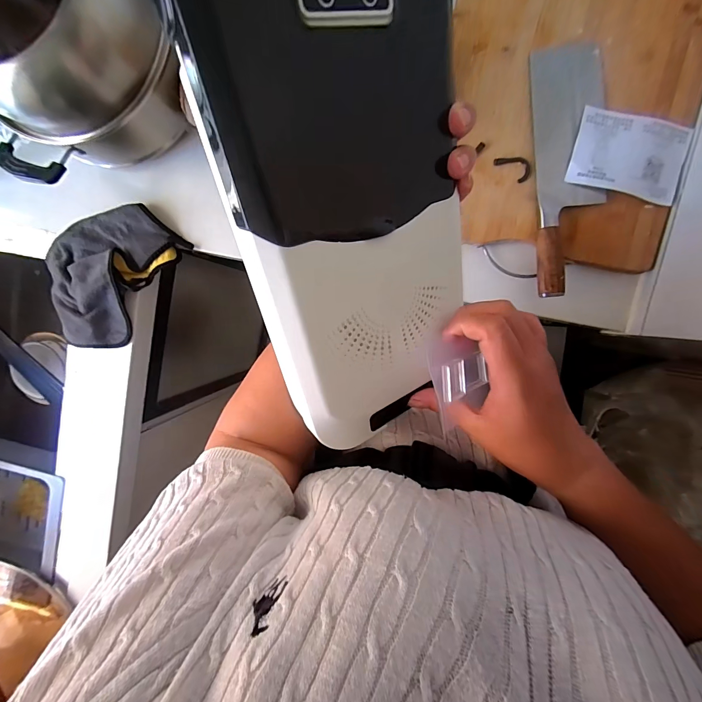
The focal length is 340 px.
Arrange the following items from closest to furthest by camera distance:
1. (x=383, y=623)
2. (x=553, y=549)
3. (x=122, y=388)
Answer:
(x=383, y=623) < (x=553, y=549) < (x=122, y=388)

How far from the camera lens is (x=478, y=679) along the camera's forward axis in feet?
0.451

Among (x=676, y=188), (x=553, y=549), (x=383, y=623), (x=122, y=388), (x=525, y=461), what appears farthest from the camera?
(x=122, y=388)

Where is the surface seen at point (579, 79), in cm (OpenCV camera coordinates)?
(29.6, -35.2, 42.3)

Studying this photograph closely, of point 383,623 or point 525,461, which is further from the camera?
point 525,461

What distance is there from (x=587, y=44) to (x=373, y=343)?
1.714 feet

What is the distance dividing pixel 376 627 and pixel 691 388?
3.452 ft

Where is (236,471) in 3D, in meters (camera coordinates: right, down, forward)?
(-0.079, 0.082, 0.237)

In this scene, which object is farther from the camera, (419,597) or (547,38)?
(547,38)

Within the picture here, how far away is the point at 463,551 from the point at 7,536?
1.006m

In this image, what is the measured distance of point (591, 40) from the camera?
1.374 ft

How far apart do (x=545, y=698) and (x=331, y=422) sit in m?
0.160

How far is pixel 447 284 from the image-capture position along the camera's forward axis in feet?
0.805

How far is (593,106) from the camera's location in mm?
423

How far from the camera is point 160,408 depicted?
26.72 inches

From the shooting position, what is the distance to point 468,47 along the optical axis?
1.436 ft

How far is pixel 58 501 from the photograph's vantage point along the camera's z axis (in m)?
0.603

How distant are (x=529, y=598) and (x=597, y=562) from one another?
6.0 cm

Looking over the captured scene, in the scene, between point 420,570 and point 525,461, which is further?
point 525,461

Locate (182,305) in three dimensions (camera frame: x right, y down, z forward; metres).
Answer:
(-0.333, -0.091, 0.678)

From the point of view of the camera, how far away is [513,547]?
0.603ft

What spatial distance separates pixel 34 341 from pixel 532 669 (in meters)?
0.941

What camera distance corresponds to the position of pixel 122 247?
0.519 metres
